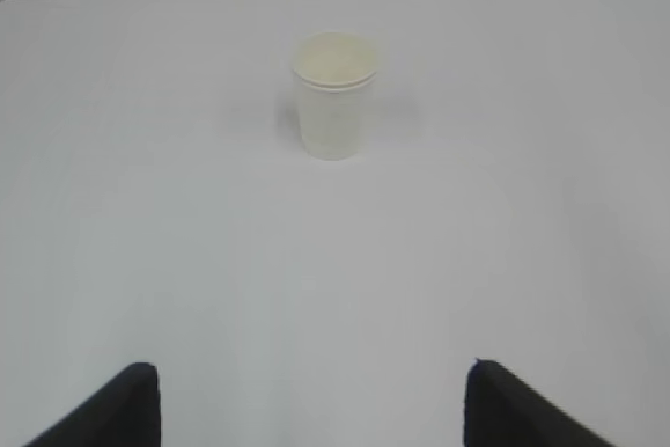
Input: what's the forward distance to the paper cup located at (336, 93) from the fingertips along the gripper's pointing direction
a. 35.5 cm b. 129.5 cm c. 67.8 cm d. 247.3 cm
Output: a.
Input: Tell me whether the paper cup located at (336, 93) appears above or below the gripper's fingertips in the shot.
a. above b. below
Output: a.
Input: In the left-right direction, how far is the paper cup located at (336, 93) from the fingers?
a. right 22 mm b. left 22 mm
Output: a.
